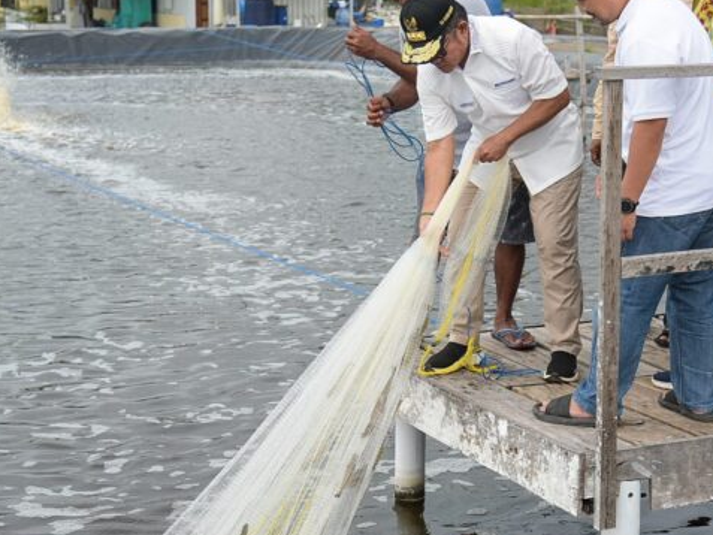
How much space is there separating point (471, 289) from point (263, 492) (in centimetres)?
136

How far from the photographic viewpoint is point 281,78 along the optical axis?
36440mm

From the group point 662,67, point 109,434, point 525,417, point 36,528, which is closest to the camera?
point 662,67

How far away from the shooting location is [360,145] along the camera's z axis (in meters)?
22.3

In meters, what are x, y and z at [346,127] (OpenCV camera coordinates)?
(-0.17, -2.21, 24.83)

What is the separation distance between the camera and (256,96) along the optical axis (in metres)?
31.1

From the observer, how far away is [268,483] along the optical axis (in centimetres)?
510

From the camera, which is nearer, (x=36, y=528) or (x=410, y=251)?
(x=410, y=251)

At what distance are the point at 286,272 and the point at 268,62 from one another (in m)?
30.0

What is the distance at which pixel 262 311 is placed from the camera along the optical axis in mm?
11164

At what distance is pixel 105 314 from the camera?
11.1m

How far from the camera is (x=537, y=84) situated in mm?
5715

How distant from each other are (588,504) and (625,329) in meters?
0.58

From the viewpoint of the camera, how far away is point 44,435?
322 inches

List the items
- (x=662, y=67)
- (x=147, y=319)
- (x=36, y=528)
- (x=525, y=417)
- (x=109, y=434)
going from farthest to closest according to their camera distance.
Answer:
1. (x=147, y=319)
2. (x=109, y=434)
3. (x=36, y=528)
4. (x=525, y=417)
5. (x=662, y=67)

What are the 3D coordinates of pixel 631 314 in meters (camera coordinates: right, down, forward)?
(0.90, 0.15, 5.12)

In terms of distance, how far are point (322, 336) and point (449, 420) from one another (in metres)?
4.53

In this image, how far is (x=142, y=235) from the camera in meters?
14.6

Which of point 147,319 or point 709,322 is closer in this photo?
point 709,322

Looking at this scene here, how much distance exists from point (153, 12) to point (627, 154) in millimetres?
54185

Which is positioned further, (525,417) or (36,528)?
(36,528)

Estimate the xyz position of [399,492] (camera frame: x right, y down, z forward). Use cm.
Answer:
(19, 99, 692)

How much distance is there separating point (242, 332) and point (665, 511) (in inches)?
172
